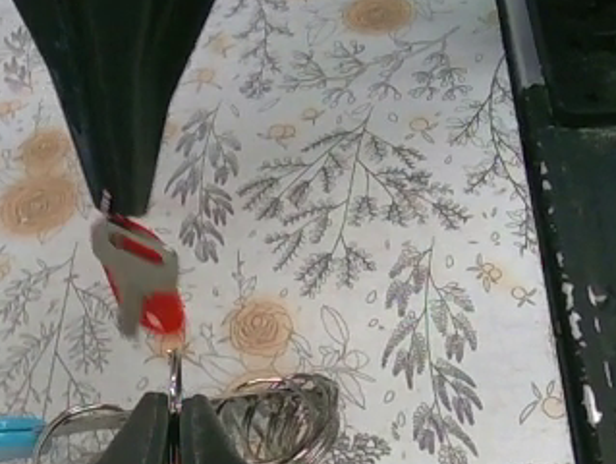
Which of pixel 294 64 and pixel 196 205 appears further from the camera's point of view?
pixel 294 64

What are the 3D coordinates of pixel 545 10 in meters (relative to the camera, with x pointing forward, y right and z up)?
(0.420, 0.119, 0.112)

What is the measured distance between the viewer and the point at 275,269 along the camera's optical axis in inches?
13.12

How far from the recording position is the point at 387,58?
42.3 centimetres

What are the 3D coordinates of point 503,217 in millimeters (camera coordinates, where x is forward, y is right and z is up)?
(344, 83, 5)

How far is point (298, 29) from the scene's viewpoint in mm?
448

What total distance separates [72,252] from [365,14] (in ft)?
0.72

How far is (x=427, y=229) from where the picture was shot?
0.34m

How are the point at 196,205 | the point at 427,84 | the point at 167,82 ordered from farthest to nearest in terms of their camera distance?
the point at 427,84 > the point at 196,205 > the point at 167,82

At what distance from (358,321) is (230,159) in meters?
0.12

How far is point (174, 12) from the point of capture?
0.18 meters

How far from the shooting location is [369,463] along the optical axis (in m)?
0.27

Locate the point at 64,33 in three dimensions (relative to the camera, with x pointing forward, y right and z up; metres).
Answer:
(0.145, -0.047, 0.038)

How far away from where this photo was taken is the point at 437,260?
0.33m

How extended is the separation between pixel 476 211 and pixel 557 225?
3.3 centimetres

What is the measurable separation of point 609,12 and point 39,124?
0.30 meters

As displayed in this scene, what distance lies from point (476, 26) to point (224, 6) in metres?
0.15

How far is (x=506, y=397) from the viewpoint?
286mm

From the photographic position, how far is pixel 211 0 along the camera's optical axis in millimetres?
185

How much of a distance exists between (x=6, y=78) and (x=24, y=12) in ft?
1.09

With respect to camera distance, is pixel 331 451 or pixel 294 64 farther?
pixel 294 64

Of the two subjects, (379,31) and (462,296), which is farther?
(379,31)

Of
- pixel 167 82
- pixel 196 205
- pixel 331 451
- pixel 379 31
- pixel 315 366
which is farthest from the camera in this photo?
pixel 379 31
